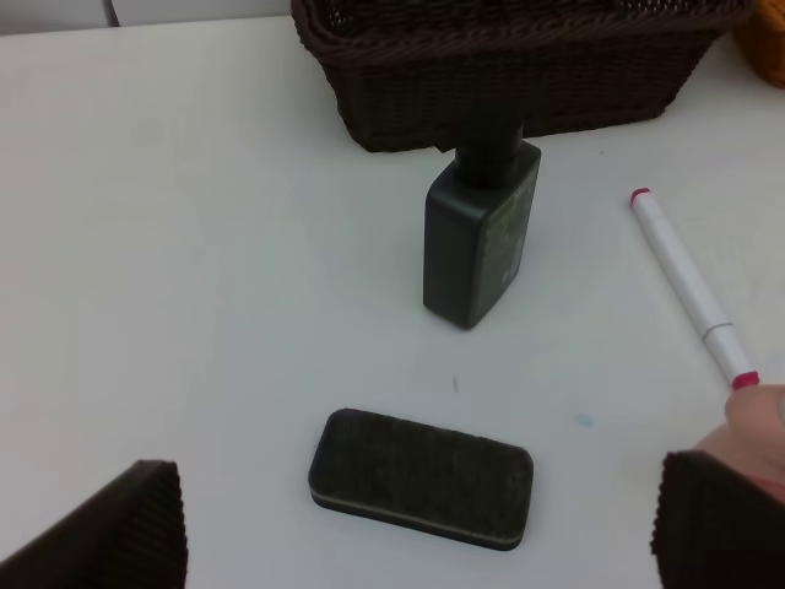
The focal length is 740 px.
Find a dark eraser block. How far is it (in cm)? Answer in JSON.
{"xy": [412, 475], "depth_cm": 37.8}
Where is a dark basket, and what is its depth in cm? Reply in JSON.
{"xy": [410, 66], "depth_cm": 46.9}
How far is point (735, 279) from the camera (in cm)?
47.4
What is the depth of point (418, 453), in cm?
38.6
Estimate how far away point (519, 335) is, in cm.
44.7
